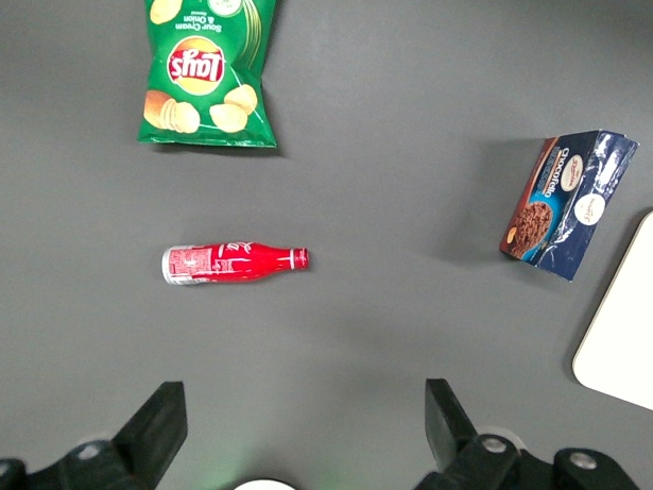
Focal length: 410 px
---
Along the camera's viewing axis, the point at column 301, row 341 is 53 cm out.
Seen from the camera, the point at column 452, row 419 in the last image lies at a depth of 12 cm.
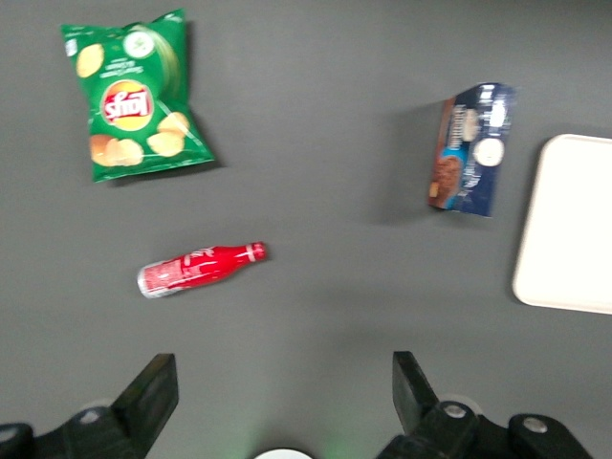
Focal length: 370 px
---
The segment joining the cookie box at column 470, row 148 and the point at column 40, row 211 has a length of 58 cm.
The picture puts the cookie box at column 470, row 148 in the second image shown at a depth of 42 cm.
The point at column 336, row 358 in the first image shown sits 54 cm from the camera.
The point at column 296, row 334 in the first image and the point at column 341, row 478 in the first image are 23 cm apart.
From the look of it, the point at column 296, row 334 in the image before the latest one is 53 cm from the camera.
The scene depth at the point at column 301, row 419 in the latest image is 61 cm.
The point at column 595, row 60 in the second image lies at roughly 50 cm from the camera.
